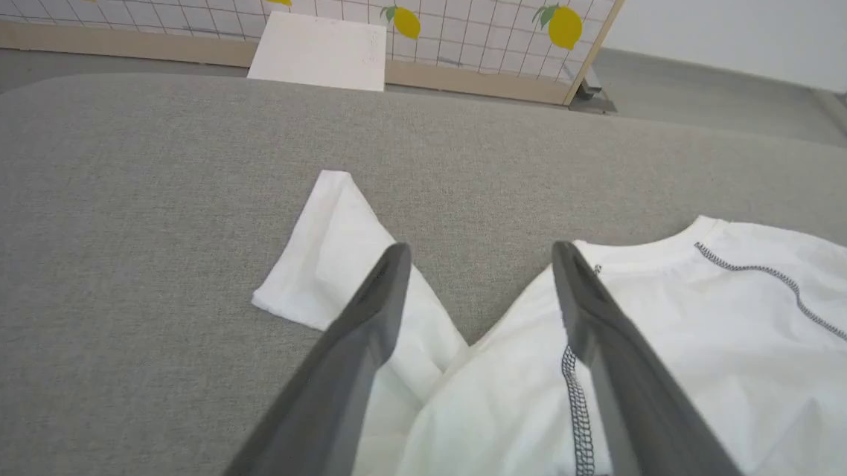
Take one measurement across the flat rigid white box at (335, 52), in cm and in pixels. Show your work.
Physical span ≈ 22.0 cm
Opposite edges: (258, 44), (384, 58)
Span in the image = sqrt((384 - 258)^2 + (58 - 44)^2) = 127 px
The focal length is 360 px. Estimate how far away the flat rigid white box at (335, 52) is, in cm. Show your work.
Distance = focal length * physical span / span in the image = 360 * 22.0 / 127 = 62.4 cm
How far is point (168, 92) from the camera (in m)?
0.27
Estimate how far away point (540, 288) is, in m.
0.22
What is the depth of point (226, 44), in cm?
71.3
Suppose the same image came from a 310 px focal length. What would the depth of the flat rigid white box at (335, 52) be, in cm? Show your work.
Distance = focal length * physical span / span in the image = 310 * 22.0 / 127 = 53.7 cm
